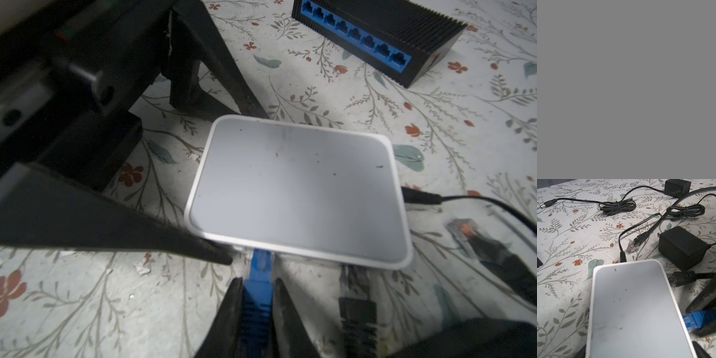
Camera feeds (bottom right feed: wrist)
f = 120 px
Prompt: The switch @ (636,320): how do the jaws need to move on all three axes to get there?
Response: 0.3 centimetres to the left, 2.2 centimetres up and 0.6 centimetres forward, gripper frame.

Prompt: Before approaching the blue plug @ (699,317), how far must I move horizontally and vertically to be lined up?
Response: The offset is 4.8 centimetres to the right and 1.7 centimetres up.

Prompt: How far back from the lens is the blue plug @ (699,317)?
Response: I'd say 10.0 centimetres.

